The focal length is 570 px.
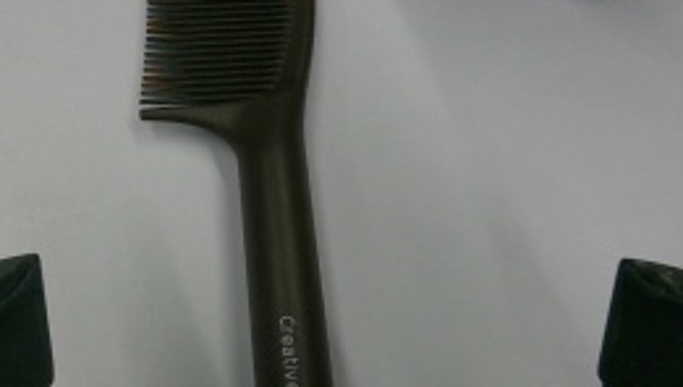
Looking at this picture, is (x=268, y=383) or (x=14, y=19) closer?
(x=268, y=383)

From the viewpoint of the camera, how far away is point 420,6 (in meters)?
0.198

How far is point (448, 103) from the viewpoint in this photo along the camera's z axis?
18.6cm

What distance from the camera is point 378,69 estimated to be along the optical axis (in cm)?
18.5

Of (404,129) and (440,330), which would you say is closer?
(440,330)

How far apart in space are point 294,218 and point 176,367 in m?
0.049

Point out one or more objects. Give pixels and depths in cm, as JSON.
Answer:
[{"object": "comb", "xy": [278, 252], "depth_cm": 13.9}]

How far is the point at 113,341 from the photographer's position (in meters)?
0.138

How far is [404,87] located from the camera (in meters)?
0.185

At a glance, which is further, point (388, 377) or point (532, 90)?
point (532, 90)

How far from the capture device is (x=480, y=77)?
192 millimetres

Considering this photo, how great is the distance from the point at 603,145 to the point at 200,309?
0.137 m

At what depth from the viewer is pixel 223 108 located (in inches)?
6.29

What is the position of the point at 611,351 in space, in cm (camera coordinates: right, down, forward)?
(4.2, 2.5, 9.3)

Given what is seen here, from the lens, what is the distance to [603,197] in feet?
0.610

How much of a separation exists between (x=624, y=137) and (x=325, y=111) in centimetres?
9.8

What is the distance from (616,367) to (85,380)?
0.116 meters

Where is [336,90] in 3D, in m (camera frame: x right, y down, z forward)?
(-0.002, -0.032, 0.179)
